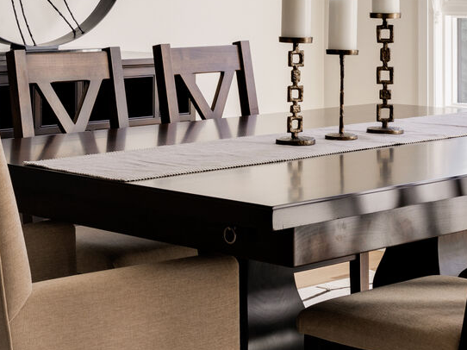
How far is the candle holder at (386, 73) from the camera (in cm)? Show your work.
Opposite edges: (384, 12), (384, 134)
Real size ≈ 30.3 cm
Apparent size = 134 - 12 = 122 px
Focal length ≈ 1170 px
Distance from the camera = focal length × real size / apparent size = 1170 × 30.3 / 122 = 290.6 cm
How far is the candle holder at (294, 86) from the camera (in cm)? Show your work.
Opposite edges: (299, 38), (295, 145)
Real size ≈ 24.8 cm
Apparent size = √((299 - 295)² + (145 - 38)²) = 107 px
Distance from the camera = focal length × real size / apparent size = 1170 × 24.8 / 107 = 271.2 cm
